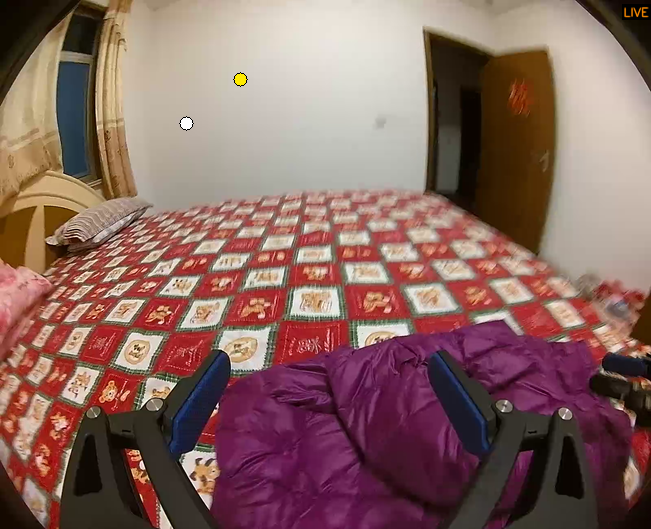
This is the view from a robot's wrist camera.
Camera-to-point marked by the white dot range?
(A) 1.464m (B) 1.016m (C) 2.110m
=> A
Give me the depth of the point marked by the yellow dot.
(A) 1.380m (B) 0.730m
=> A
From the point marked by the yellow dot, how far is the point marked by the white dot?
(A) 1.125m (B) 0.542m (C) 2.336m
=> B
